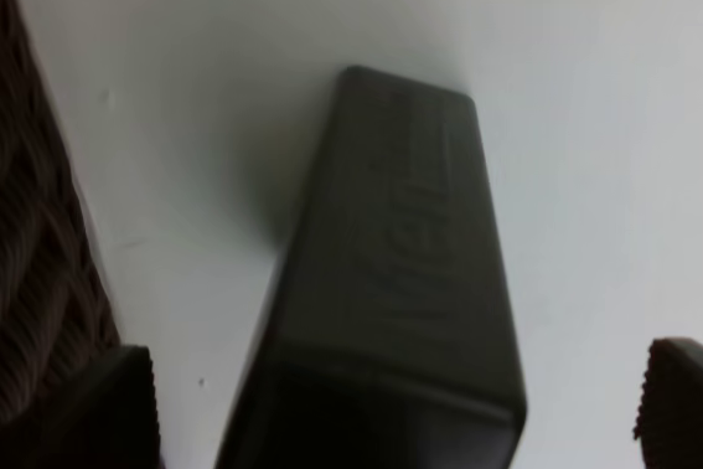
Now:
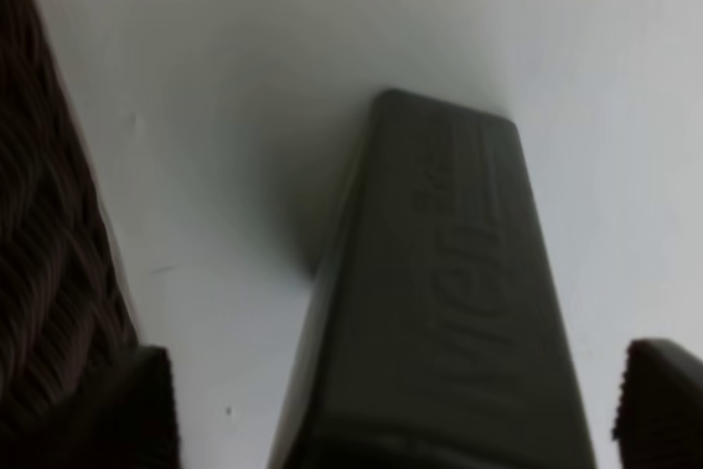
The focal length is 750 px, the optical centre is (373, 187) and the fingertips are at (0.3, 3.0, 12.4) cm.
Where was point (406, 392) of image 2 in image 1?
[353, 325]
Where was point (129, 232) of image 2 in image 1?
[103, 207]
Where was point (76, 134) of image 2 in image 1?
[50, 110]
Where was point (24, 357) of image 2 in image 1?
[0, 316]
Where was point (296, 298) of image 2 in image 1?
[262, 265]
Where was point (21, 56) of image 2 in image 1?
out of view
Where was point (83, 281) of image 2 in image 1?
[57, 250]
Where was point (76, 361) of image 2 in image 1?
[51, 325]
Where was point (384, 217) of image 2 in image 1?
[341, 177]
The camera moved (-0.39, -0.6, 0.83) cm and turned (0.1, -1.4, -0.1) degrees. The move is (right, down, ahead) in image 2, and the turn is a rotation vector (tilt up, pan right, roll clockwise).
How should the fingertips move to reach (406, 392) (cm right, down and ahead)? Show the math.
Same point in image 1: (353, 325)
Lens distortion: small
Corrected for the turn = (353, 325) rotated by (-0.1, 1.4, 0.1) degrees = (371, 326)
Shift in y = 326 - 392 = -66 px
Pixels from centre = 326 - 187 = 139 px
Depth = (focal length * move down - pixels from centre * move ahead) / shift = (750 * (-0.6) - 139 * 0.83) / (-66) = (-450 - 115.37) / (-66) = -565.37 / (-66) = 8.6 cm
Right of the camera = (x - centre x) * depth / focal length = (406 - 373) * 8.6 / 750 = 0.4 cm
Down from the camera = (y - centre y) * depth / focal length = (392 - 187) * 8.6 / 750 = 2.4 cm
From the fingertips = (right, down, depth) - fingertips = (0.4, 2.4, 8.6) - (0.3, 3.0, 12.4) = (0.1, -0.6, -3.8) cm
Would the fingertips close on that exact spot? no
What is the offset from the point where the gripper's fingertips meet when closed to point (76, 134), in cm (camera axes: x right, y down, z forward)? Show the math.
Same point in image 1: (50, 110)
Lens distortion: small
Corrected for the turn = (50, 110) rotated by (-0.1, 1.4, 0.1) degrees = (72, 112)
Shift in y = 112 - 134 = -22 px
Pixels from centre = 112 - 187 = -75 px
Depth = (focal length * move down - pixels from centre * move ahead) / shift = (750 * (-0.6) - (-75) * 0.83) / (-22) = (-450 - (-62.25)) / (-22) = -387.75 / (-22) = 17.6 cm
Right of the camera = (x - centre x) * depth / focal length = (76 - 373) * 17.6 / 750 = -7.0 cm
Down from the camera = (y - centre y) * depth / focal length = (134 - 187) * 17.6 / 750 = -1.2 cm
From the fingertips = (right, down, depth) - fingertips = (-7.0, -1.2, 17.6) - (0.3, 3.0, 12.4) = (-7.3, -4.2, 5.2) cm
Would the fingertips close on that exact spot? no
